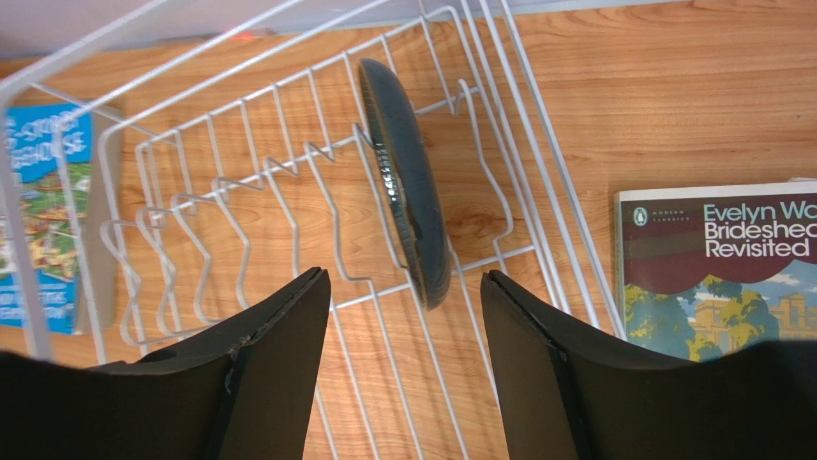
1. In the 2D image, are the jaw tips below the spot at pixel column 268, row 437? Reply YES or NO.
NO.
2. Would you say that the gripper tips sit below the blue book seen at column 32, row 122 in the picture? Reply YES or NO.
YES.
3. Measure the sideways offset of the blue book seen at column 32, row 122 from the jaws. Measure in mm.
Approximately 334 millimeters left.
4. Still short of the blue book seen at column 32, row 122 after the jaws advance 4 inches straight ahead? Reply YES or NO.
YES
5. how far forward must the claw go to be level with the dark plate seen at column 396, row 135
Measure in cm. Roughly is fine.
6 centimeters.
